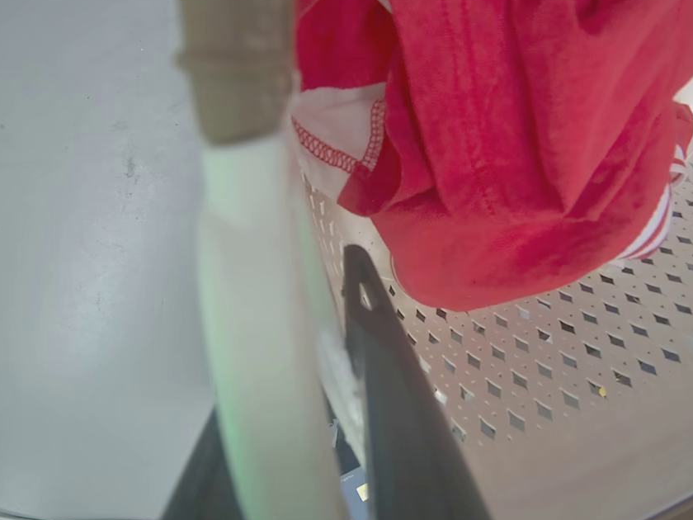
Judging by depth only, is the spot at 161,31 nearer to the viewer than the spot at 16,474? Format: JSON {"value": true}
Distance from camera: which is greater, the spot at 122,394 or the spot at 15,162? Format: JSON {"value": "spot at 122,394"}
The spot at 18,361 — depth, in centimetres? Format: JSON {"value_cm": 43.8}
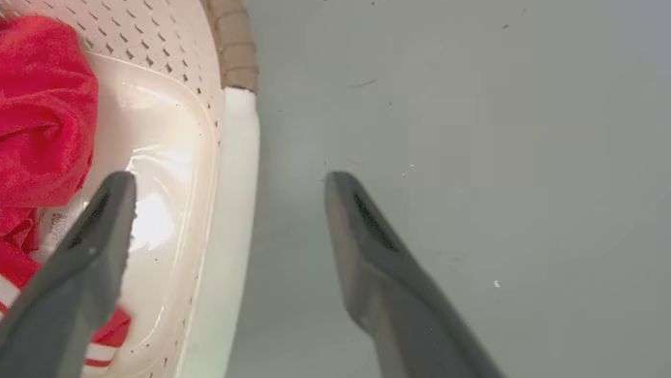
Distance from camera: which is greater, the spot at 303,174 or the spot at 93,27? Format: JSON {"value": "spot at 303,174"}
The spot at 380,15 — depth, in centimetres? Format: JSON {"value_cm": 28.1}
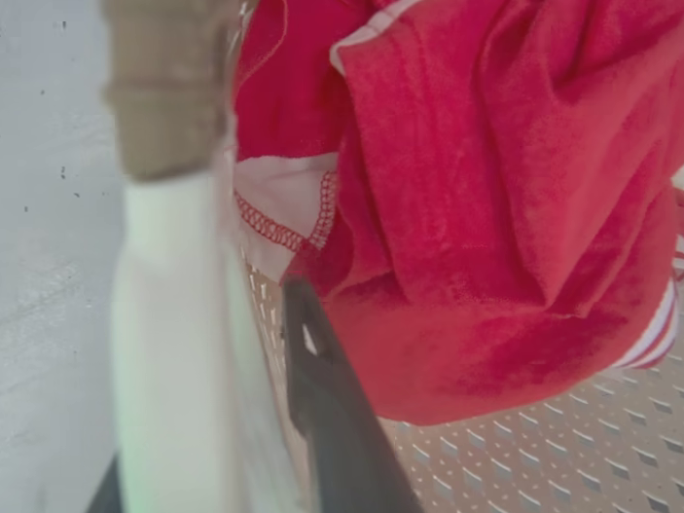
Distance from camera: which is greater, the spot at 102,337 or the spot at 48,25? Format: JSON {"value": "spot at 102,337"}
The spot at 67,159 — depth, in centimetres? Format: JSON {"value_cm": 19.0}
